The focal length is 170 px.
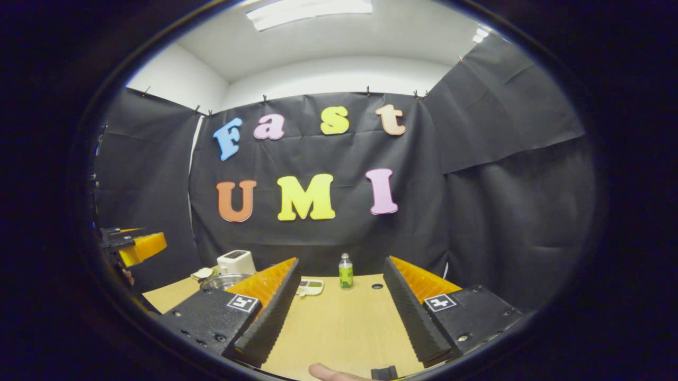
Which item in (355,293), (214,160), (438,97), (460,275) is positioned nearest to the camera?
(355,293)

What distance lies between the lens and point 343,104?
3.564 ft

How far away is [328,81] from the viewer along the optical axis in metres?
1.224

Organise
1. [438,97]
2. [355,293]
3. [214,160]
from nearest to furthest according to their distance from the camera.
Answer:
1. [355,293]
2. [438,97]
3. [214,160]

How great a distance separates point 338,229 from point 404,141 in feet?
2.517

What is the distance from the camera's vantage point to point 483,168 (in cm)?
61.1

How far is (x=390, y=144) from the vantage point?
1.031m

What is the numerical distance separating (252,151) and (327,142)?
0.532 meters

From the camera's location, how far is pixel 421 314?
61mm

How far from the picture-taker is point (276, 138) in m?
1.056

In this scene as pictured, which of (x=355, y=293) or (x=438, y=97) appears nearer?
(x=355, y=293)

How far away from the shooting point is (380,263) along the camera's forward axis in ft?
3.124

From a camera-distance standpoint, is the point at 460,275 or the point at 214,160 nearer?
the point at 460,275

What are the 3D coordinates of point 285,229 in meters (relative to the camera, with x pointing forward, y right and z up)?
(0.983, -0.340, -0.241)

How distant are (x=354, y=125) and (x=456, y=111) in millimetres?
692

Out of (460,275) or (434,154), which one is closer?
(460,275)

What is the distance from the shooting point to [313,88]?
1.216m

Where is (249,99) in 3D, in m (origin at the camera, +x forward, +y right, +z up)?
(1.227, -0.883, 1.056)

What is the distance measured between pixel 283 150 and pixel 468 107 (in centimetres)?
118.7

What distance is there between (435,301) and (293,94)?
5.294ft

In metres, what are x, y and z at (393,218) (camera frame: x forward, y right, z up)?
(0.980, 0.321, -0.164)

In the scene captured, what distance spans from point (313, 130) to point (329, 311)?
1.159 meters

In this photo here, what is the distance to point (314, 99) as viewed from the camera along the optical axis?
1098mm
